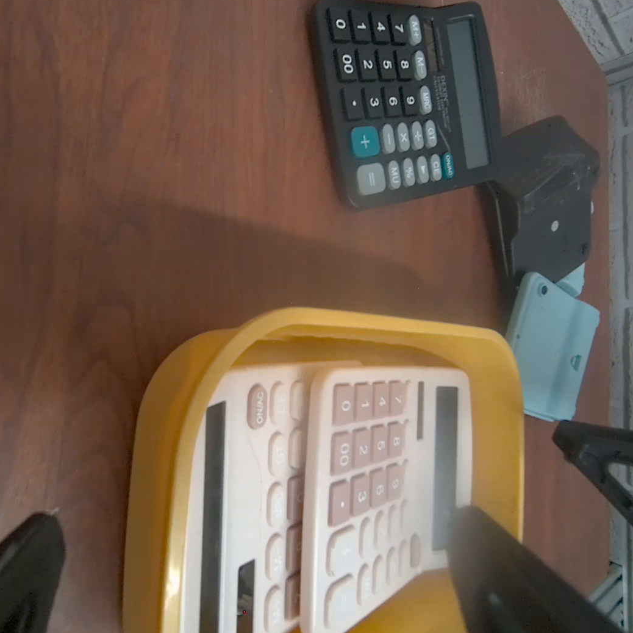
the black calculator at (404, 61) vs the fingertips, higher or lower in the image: Higher.
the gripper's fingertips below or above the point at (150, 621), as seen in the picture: Above.
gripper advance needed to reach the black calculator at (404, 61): 0.238 m.
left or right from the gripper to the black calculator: Right.
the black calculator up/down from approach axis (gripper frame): 0.092 m up.
